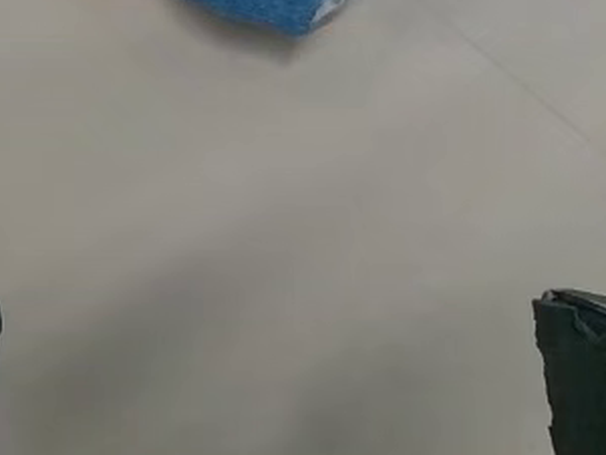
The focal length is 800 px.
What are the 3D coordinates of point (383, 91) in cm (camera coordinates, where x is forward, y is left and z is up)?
(27.0, -2.6, 4.5)

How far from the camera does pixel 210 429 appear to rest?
0.560 ft

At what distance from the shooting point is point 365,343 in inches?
7.89

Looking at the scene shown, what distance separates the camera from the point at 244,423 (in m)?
0.17

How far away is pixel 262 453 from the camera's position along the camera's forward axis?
171 mm

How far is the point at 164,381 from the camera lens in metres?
0.17

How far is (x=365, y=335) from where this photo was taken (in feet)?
0.66

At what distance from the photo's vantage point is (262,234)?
21.6cm

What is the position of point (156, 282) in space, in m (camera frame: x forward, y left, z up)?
(0.194, 0.037, -0.014)

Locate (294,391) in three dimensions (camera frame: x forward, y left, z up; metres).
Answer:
(0.185, 0.002, -0.038)

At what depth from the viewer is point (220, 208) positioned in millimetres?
217

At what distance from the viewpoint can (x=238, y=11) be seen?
0.24 metres
